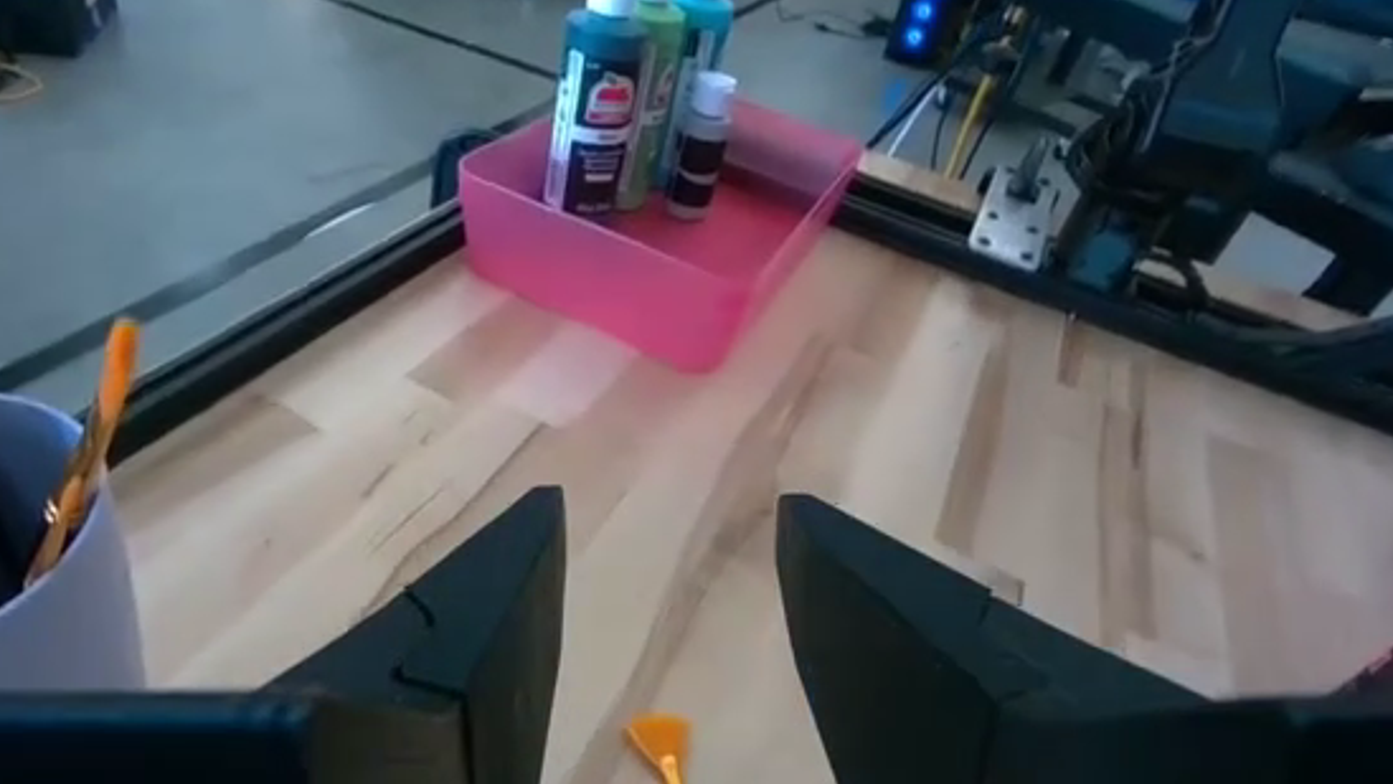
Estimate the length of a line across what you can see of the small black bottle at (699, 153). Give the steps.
Actual size ≈ 10.0 cm
Edges: (686, 219), (715, 73)
Apparent size = √((715 - 686)² + (219 - 73)²) = 149 px
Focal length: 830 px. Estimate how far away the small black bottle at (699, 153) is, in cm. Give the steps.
Distance from the camera = focal length · actual size / apparent size = 830 · 10.0 / 149 = 55.7 cm
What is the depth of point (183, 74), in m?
2.62
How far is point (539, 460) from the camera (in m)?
0.39
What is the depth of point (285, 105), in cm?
256.1
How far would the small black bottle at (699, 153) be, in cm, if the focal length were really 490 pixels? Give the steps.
Distance from the camera = focal length · actual size / apparent size = 490 · 10.0 / 149 = 32.9 cm
